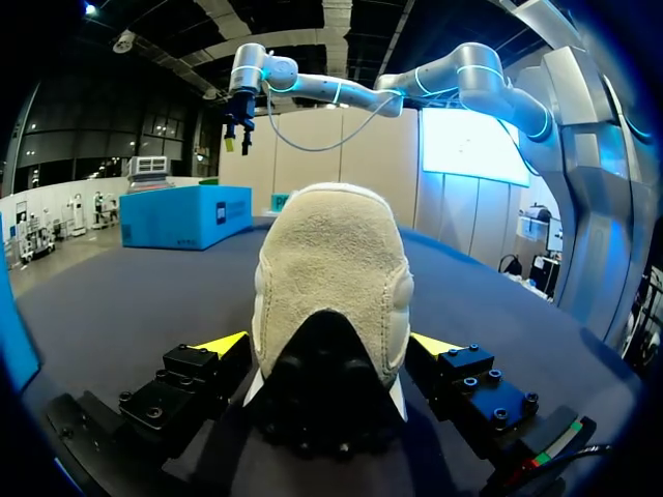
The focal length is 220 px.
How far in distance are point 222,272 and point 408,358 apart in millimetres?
296

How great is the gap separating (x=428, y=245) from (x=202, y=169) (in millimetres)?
6511

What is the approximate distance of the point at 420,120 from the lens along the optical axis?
1.771m

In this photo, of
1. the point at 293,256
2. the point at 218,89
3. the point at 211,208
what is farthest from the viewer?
the point at 218,89

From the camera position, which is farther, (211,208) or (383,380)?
(211,208)

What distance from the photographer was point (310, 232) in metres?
0.068

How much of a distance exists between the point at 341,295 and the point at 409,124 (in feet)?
7.816

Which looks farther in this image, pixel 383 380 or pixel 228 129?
pixel 228 129

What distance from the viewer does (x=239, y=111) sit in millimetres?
480

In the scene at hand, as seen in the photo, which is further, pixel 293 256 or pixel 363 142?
pixel 363 142

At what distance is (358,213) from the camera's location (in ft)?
0.225

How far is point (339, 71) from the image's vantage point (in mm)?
3933

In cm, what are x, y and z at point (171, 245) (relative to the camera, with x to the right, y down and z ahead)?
(-36.3, -1.7, 40.7)

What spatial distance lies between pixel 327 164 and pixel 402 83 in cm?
177.5

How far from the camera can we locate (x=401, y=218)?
85.29 inches

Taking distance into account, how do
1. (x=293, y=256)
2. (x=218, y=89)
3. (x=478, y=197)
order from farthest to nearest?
(x=218, y=89) > (x=478, y=197) > (x=293, y=256)

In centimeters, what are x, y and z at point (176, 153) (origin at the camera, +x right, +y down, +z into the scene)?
(-451.9, -294.1, 479.9)

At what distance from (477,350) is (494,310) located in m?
0.217

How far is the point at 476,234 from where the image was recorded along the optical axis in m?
2.078

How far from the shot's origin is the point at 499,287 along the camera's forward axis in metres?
0.293

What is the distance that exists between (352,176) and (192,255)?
6.709ft

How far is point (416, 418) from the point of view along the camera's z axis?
0.097 metres

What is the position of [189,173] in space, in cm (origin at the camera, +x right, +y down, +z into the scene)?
(-405.7, -230.6, 506.2)
